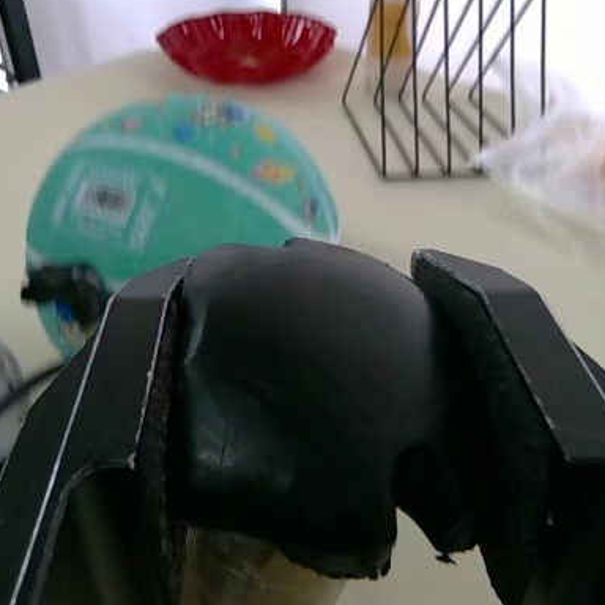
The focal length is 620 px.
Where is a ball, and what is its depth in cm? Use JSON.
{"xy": [169, 178], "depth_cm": 27.7}
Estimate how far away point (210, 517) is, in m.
0.063
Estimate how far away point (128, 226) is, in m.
0.273
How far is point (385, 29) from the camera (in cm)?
70.4
